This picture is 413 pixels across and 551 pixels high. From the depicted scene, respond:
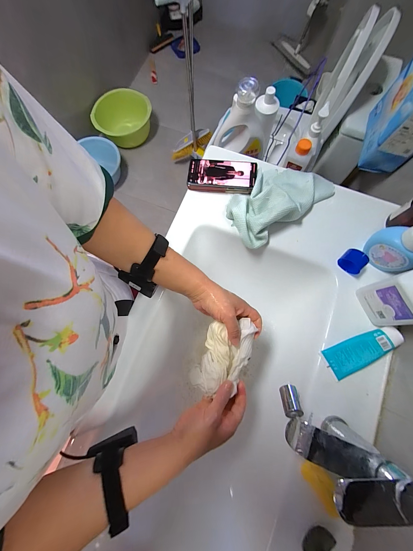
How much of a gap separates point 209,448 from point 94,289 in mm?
295

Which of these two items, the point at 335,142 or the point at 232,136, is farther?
the point at 335,142

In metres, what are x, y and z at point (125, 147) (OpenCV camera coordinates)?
(-0.564, -0.887, 1.507)

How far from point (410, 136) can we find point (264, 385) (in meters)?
0.711

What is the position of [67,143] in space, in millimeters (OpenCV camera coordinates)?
(-143, -136, 224)

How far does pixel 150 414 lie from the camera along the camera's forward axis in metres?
0.479

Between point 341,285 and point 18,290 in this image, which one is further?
point 341,285

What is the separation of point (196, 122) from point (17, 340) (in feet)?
5.467

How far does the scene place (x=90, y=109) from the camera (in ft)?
4.551

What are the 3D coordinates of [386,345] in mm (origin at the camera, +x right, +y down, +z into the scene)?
(330, 128, 397)

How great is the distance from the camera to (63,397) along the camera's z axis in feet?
0.572

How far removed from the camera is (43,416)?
0.521ft

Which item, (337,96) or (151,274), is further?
(337,96)

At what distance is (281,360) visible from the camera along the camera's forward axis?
0.521m

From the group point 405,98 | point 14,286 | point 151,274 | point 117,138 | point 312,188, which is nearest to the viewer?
point 14,286

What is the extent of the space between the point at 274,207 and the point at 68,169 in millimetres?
370

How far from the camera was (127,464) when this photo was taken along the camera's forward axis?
0.942 ft

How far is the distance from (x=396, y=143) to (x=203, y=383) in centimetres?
75.5

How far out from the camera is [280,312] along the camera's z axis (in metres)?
0.539

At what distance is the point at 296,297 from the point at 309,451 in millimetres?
307

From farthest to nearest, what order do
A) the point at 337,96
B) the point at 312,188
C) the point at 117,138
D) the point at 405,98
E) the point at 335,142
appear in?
the point at 117,138
the point at 335,142
the point at 337,96
the point at 405,98
the point at 312,188

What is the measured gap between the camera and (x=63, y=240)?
176 millimetres

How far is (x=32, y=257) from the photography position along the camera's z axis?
149 mm
